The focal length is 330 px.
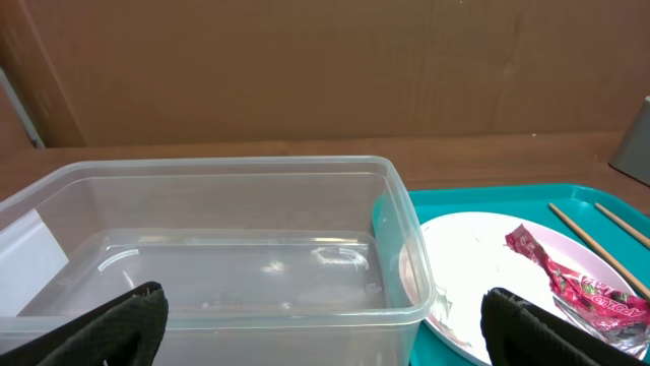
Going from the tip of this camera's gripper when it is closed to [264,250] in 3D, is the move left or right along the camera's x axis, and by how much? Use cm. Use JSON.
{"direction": "left", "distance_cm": 6.3}

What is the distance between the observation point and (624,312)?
9.69 inches

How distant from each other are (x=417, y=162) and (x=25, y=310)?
19.14 inches

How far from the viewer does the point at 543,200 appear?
414 mm

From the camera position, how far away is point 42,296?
0.28 meters

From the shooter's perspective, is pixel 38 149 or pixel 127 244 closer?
pixel 127 244

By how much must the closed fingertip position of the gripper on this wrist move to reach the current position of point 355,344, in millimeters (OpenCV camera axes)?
(17, 54, 86)

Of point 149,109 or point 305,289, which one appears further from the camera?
point 149,109

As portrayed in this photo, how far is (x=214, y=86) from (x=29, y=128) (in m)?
0.38

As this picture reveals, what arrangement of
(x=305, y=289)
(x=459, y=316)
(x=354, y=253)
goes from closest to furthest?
(x=459, y=316), (x=305, y=289), (x=354, y=253)

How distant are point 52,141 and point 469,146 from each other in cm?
78.0

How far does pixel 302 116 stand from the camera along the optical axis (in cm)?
59.3

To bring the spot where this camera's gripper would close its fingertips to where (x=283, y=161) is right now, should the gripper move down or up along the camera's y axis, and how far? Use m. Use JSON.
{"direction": "up", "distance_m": 0.055}

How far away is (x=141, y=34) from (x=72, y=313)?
1.427 ft

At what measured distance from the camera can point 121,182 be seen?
316 millimetres

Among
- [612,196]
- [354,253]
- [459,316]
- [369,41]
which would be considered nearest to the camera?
[459,316]

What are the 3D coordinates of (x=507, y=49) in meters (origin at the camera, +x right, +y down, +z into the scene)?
(0.297, -0.221, 0.536)

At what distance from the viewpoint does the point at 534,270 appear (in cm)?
29.6

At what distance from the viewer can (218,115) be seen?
23.37 inches

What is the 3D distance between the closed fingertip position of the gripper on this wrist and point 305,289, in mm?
216

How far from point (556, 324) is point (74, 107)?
749 millimetres

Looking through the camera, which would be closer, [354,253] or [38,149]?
[354,253]

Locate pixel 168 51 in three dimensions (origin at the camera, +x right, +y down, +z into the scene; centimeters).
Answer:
(-25.9, -21.8, 53.8)

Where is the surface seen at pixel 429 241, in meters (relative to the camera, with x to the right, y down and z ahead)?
(0.108, 0.060, 0.344)

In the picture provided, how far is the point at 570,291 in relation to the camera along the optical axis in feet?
0.89

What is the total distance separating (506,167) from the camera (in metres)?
0.50

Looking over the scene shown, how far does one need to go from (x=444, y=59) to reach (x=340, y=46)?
0.17 meters
